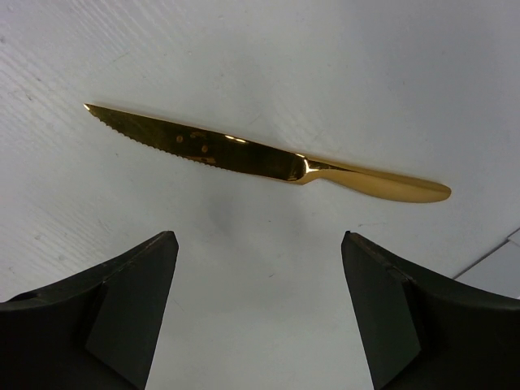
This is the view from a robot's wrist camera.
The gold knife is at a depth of 0.168 meters.
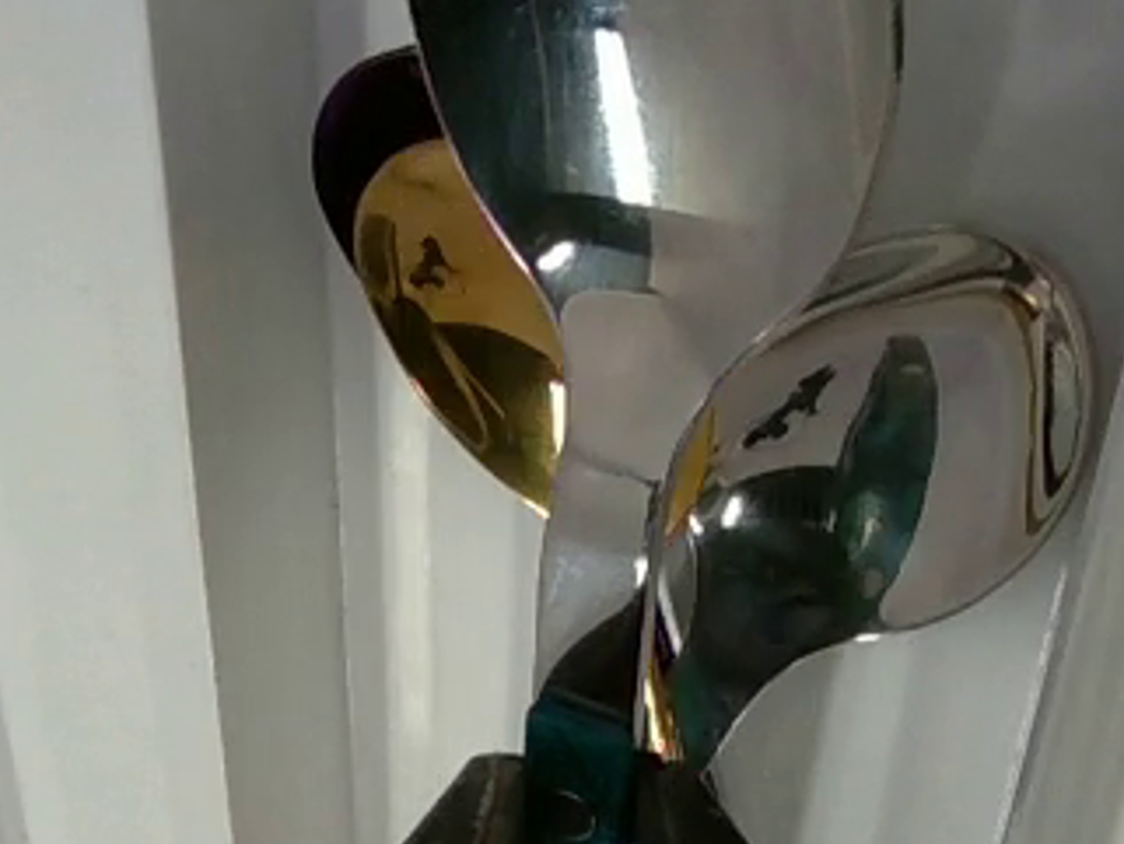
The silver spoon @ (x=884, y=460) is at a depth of 0.143 meters.
